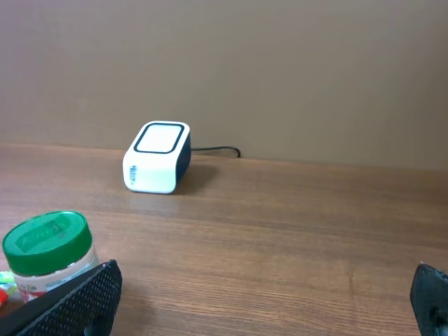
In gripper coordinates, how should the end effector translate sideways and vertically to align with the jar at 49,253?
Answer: Go 18.1 centimeters left and 9.8 centimeters down.
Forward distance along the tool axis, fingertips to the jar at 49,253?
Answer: Approx. 12.5 centimeters.
